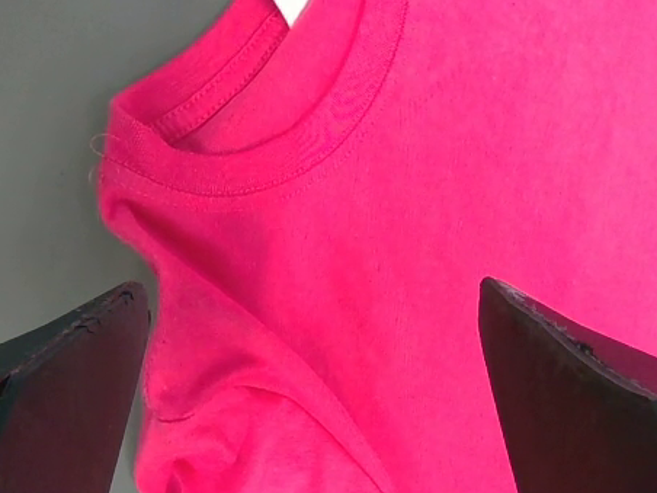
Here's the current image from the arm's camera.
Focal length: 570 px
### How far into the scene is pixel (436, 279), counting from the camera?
Roughly 25.7 cm.

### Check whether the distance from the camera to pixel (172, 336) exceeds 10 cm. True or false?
True.

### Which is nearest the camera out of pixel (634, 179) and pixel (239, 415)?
Pixel (239, 415).

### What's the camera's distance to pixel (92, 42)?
Roughly 21.4 cm.

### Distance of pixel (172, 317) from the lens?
Roughly 21.6 cm.

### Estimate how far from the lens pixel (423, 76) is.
Roughly 25.4 cm.

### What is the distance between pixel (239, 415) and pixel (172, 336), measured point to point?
Roughly 4.2 cm.

